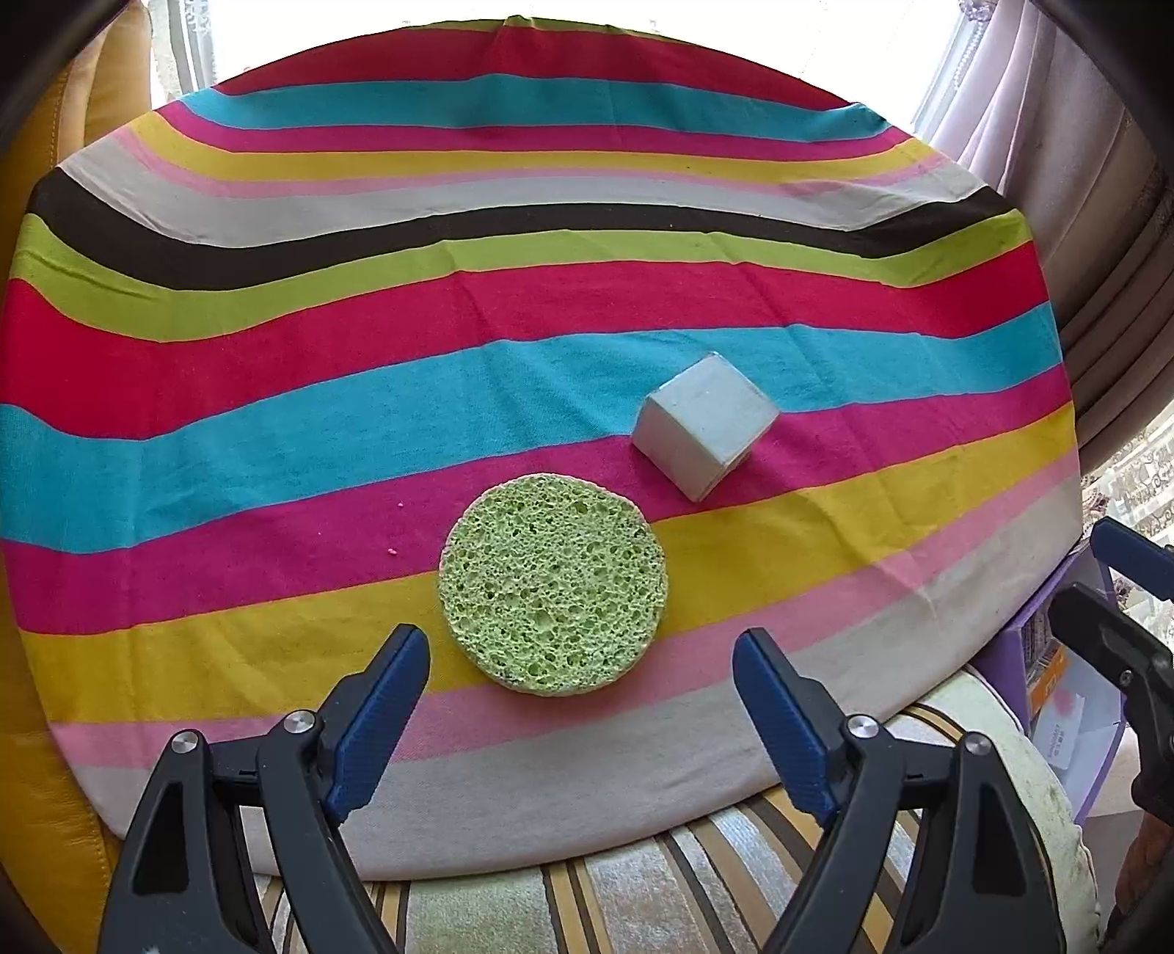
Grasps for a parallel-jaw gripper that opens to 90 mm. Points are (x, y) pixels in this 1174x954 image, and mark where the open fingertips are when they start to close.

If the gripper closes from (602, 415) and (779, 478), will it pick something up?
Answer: Yes

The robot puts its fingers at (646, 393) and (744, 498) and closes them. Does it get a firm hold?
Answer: Yes

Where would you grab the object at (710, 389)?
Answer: [[603, 404], [782, 476]]

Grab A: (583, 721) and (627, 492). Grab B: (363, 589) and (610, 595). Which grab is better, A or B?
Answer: A

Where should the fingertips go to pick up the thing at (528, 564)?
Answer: [[432, 556], [672, 614]]

